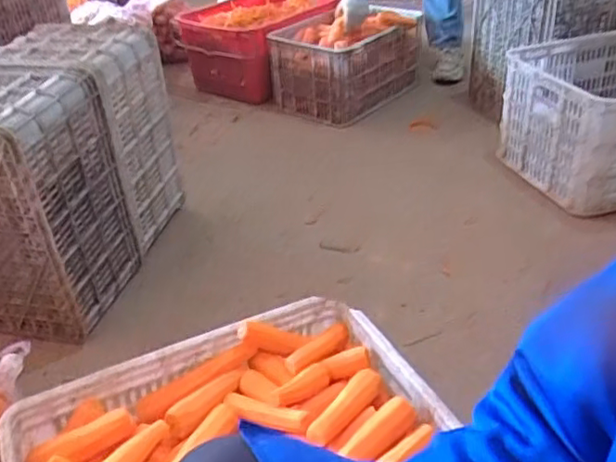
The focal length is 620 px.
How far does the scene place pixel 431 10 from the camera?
2.487 m

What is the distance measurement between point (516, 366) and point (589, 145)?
133.9 cm

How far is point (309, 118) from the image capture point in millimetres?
2277

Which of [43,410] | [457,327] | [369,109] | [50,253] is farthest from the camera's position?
[369,109]

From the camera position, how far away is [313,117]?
2.265 m

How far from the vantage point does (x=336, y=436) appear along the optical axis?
31.48 inches

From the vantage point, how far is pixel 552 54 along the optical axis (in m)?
1.809

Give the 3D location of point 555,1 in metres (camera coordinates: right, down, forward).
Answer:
(0.686, -0.639, 1.749)

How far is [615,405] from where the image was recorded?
319 millimetres

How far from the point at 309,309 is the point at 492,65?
4.635 feet

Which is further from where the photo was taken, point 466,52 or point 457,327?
point 466,52

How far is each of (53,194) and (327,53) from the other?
4.298 ft

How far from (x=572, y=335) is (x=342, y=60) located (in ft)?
6.542

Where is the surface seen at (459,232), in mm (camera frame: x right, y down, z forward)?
(385, 3, 1599)

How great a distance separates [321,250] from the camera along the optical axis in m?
1.579

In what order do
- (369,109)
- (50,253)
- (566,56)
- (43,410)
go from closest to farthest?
1. (43,410)
2. (50,253)
3. (566,56)
4. (369,109)

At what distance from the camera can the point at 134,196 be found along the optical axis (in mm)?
1555

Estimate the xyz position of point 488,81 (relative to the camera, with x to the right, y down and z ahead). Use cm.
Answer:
(61.2, -50.9, 213.3)

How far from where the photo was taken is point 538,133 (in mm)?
1724

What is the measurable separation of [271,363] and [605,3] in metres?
1.588

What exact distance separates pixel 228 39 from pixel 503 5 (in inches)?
47.51

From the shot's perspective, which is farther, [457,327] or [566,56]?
[566,56]

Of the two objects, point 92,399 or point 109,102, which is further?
point 109,102
